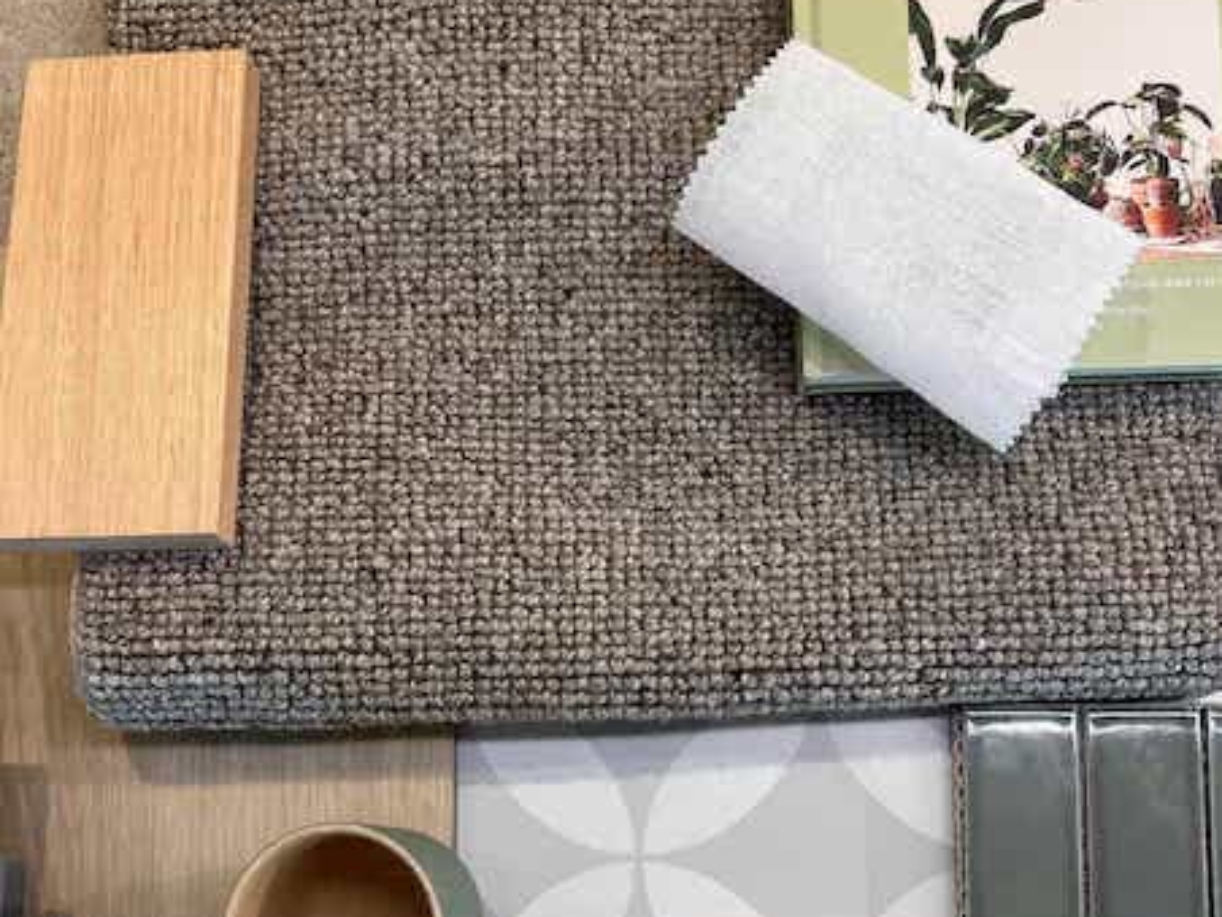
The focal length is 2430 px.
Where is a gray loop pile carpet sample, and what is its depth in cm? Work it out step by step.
Pixel: (596, 380)
Opposite edges: (117, 47), (1212, 688)
Apparent size = √((1212 - 117)² + (688 - 47)²) = 1269 px
Physical size ≈ 49.1 cm
Depth = focal length · physical size / apparent size = 2430 · 49.1 / 1269 = 94.0 cm
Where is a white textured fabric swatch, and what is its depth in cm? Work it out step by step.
Pixel: (904, 242)
Opposite edges: (725, 123), (1077, 350)
Apparent size = √((1077 - 725)² + (350 - 123)²) = 419 px
Physical size ≈ 15.4 cm
Depth = focal length · physical size / apparent size = 2430 · 15.4 / 419 = 89.3 cm
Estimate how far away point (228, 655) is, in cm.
92.8
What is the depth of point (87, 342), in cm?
92.2
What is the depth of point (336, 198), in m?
0.96
